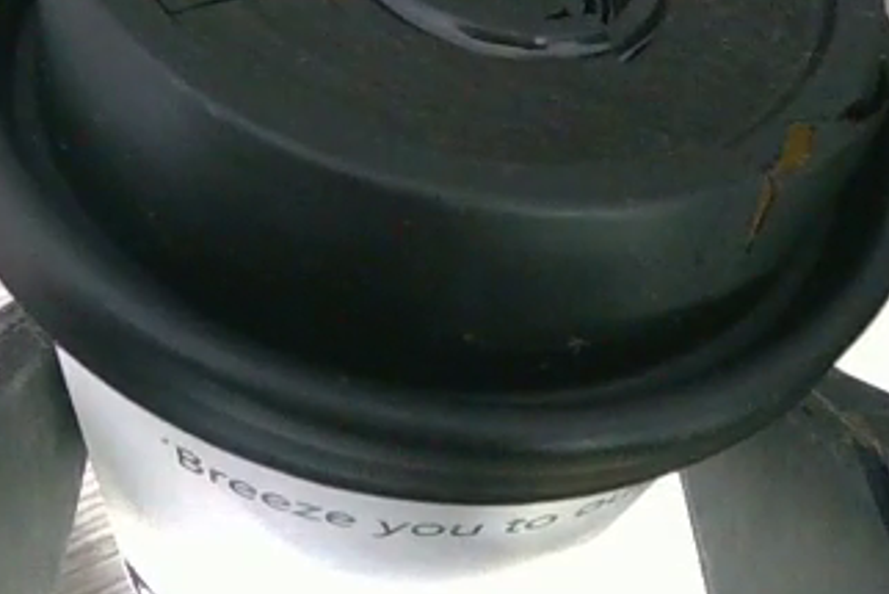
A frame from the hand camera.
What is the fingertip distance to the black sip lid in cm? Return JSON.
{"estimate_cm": 7.6}

